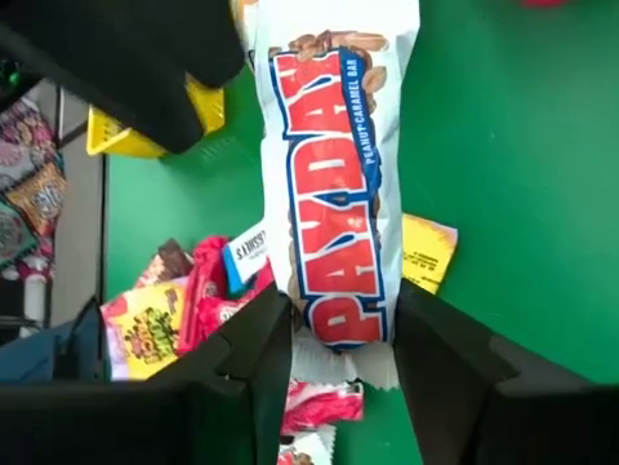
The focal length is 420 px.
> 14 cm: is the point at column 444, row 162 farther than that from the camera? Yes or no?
Yes.
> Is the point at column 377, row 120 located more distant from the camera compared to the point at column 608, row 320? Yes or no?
No.
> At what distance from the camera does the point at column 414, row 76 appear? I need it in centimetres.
25.7 cm.
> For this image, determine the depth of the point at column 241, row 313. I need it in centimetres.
8.3 cm.
